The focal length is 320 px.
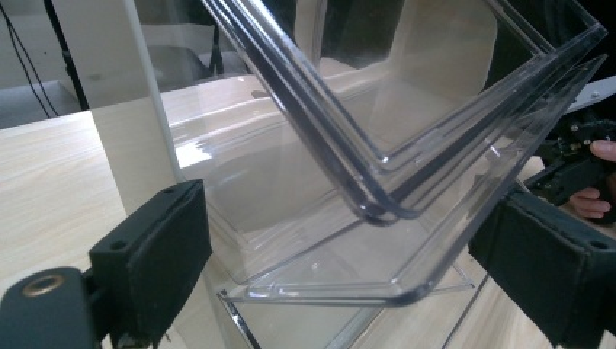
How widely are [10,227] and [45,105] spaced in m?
1.325

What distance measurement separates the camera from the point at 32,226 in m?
0.273

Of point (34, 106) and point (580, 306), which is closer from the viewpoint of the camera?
point (580, 306)

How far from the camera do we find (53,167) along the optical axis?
0.330 metres

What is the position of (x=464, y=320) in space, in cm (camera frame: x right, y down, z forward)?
(12.9, 12.1, 25.9)

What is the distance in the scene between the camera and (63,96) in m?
1.336

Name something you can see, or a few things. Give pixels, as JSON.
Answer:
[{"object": "clear drawer", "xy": [407, 218]}]

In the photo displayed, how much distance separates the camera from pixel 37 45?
1.219m

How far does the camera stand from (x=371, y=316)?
252 mm

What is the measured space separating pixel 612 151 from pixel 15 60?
5.697 ft

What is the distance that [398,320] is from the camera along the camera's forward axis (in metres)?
0.252

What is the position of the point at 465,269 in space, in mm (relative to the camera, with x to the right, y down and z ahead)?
(150, 90, 298)

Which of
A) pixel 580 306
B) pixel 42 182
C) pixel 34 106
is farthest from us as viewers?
pixel 34 106

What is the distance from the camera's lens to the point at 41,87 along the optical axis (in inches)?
51.38

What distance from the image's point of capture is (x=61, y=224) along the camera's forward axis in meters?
0.278

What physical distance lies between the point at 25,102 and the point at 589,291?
5.606 feet

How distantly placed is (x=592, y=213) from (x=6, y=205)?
0.614 metres

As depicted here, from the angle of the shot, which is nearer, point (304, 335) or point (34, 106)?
point (304, 335)
